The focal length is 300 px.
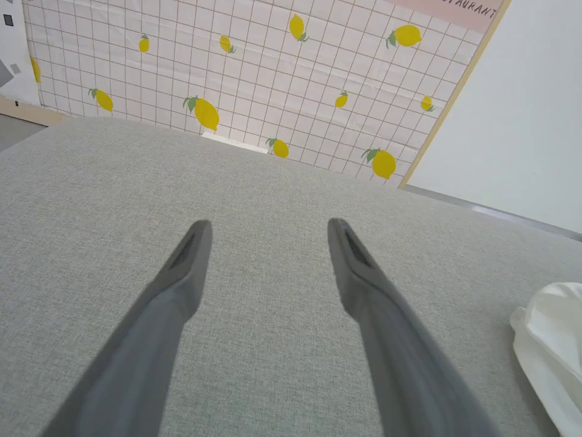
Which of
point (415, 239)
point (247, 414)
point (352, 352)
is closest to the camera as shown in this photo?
point (247, 414)

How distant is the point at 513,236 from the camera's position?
1.522 feet

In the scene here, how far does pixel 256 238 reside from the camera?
29.6 cm

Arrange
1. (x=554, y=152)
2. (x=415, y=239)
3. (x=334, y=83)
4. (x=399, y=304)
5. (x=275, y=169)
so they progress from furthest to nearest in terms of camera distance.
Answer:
(x=554, y=152) → (x=334, y=83) → (x=275, y=169) → (x=415, y=239) → (x=399, y=304)

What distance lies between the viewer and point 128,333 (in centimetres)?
6.5

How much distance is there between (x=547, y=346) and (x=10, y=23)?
134.4cm

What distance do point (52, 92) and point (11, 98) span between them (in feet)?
0.58

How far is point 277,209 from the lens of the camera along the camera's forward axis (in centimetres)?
34.2

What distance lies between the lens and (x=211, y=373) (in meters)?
0.19

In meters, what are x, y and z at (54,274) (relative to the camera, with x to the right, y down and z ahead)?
(-0.181, 0.043, 0.208)

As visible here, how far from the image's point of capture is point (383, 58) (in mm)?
809

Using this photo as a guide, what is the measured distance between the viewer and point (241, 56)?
811 mm

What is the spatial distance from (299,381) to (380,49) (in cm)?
84.8

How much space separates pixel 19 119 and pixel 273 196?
1187mm

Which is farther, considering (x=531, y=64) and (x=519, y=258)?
(x=531, y=64)

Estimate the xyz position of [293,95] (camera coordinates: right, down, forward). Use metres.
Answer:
(0.008, -0.365, 0.873)

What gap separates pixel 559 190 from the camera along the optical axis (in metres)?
1.22

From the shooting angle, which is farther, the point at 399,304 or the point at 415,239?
the point at 415,239

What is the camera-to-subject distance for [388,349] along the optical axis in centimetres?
6.8

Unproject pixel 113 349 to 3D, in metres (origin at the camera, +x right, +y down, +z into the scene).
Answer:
(-0.038, 0.028, 0.060)

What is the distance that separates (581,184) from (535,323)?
131.9cm

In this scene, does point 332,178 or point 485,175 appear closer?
point 332,178

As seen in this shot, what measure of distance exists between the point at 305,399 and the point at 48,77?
1.18 metres
